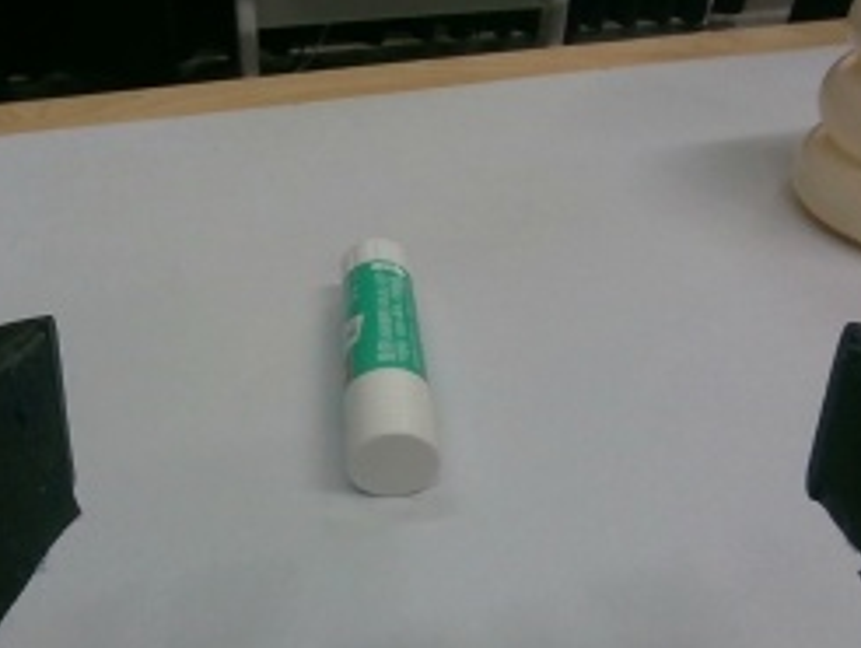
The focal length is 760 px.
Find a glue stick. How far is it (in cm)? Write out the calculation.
Pixel: (390, 408)
Edge pixels: (348, 370), (422, 365)
Apparent size = √((422 - 348)² + (370 - 365)²) = 74 px
True size ≈ 2.1 cm
Distance = focal length · true size / apparent size = 760 · 2.1 / 74 = 21.6 cm
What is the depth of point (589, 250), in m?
0.32
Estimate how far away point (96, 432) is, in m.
0.23
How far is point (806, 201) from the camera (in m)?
0.33
